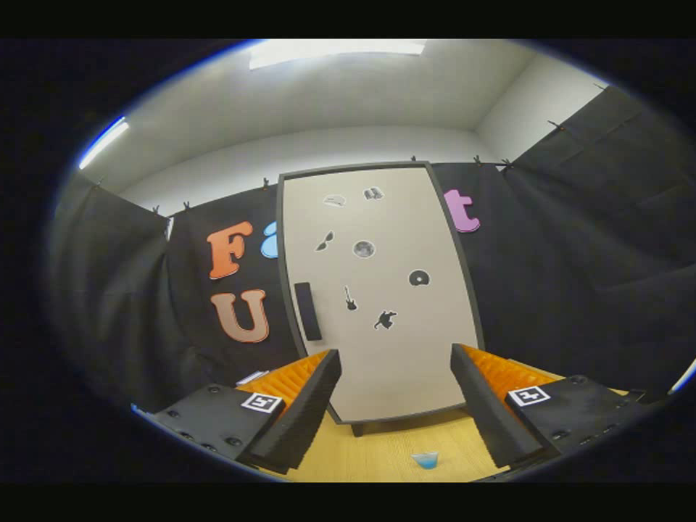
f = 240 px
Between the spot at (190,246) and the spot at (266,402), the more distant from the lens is the spot at (190,246).
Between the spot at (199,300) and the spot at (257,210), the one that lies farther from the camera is the spot at (257,210).
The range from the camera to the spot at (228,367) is 102.9 cm.
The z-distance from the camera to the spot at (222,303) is 117.1 cm.
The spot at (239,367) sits 103.2 cm from the camera.
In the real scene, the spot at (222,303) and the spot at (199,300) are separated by 19.6 cm, point to point.
